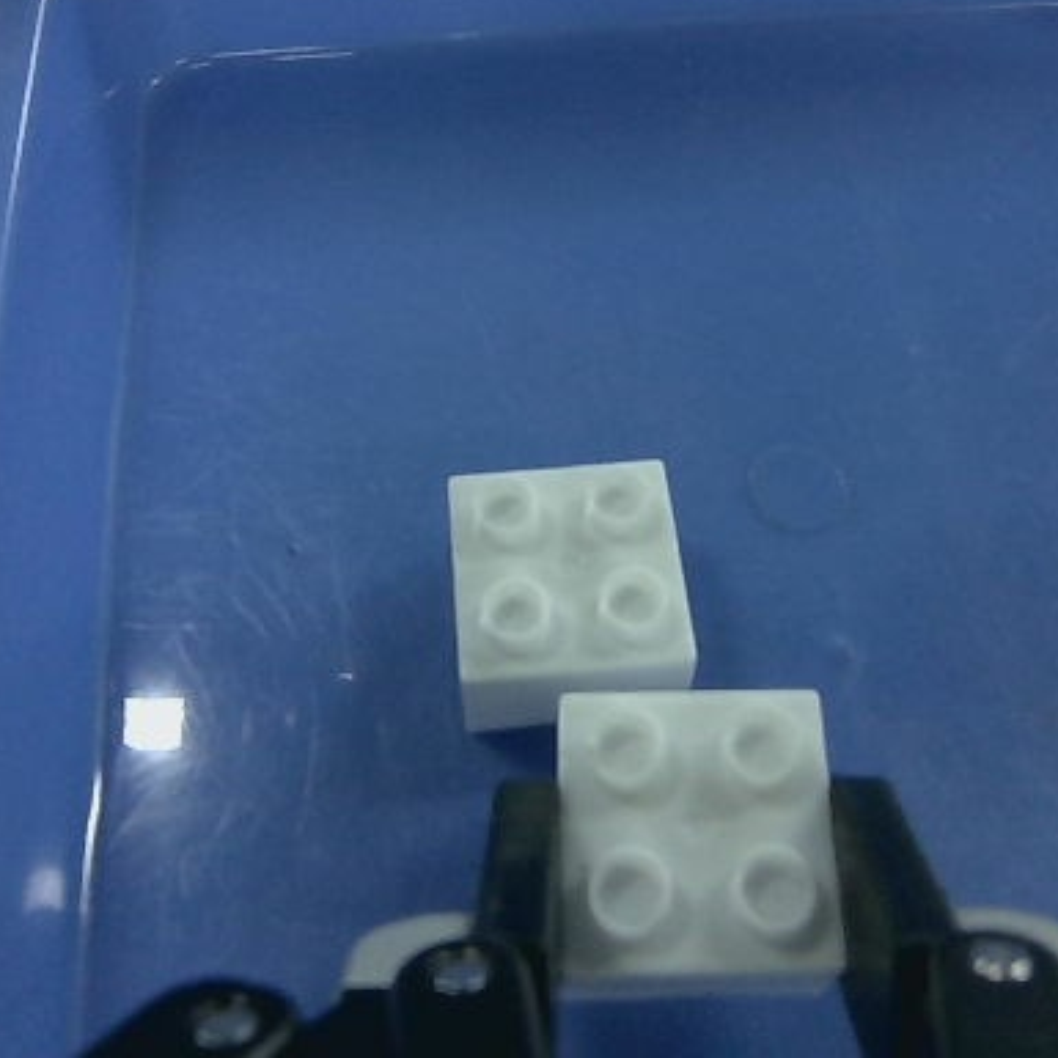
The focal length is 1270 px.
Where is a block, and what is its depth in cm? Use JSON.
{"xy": [567, 550], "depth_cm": 17.9}
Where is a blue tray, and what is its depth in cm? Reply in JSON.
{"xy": [987, 199], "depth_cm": 24.9}
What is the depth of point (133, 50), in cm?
24.9
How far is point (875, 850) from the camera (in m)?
0.132
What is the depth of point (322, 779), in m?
0.179
